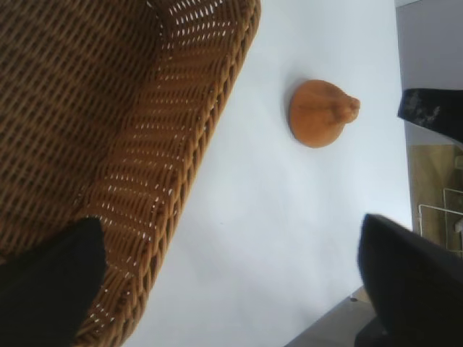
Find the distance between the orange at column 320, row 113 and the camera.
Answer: 0.443 m.
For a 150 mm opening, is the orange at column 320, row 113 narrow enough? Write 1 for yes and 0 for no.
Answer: 1
